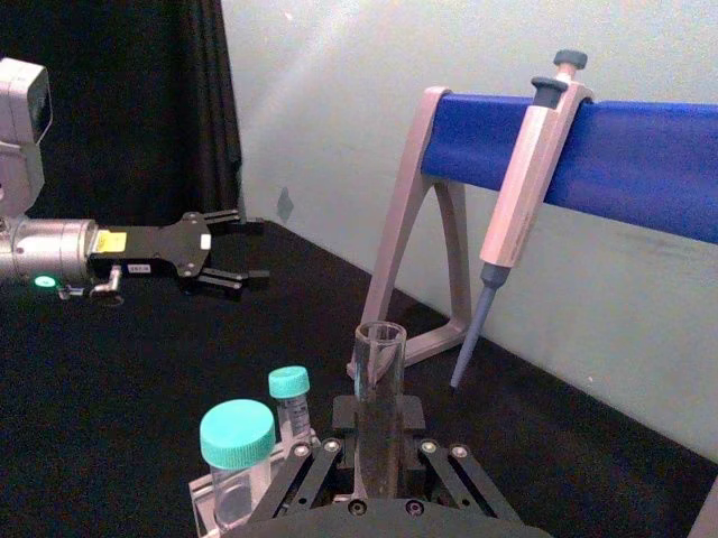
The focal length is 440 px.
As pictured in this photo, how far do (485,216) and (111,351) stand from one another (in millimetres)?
438

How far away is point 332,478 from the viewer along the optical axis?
0.130 meters

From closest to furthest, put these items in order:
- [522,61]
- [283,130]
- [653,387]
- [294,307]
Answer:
[653,387] → [522,61] → [294,307] → [283,130]

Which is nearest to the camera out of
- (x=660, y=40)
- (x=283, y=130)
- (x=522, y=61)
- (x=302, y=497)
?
(x=302, y=497)

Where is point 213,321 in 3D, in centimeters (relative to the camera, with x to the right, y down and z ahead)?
(-17.8, 6.5, 55.1)

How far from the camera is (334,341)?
511 mm

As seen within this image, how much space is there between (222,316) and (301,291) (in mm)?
117

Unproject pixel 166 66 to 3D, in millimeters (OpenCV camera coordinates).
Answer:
(-392, -419, 906)

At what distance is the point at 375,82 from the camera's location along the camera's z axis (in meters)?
0.589

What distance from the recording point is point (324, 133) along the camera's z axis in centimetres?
71.3

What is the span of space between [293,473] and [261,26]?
85.3 cm

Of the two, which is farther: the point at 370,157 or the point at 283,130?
the point at 283,130

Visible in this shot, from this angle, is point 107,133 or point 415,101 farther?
point 107,133

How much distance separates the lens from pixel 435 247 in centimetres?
56.8

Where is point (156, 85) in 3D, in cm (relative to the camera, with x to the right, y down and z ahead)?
(-41.3, -38.0, 90.6)

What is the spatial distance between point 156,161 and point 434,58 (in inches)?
27.15

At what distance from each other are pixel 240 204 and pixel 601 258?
0.833m

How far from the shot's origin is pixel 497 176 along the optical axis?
320 millimetres

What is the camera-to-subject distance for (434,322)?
0.558m

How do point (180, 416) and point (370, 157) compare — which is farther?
point (370, 157)

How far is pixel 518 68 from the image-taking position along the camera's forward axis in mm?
420

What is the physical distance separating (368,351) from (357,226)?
56.5cm

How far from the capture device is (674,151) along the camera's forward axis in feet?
0.770
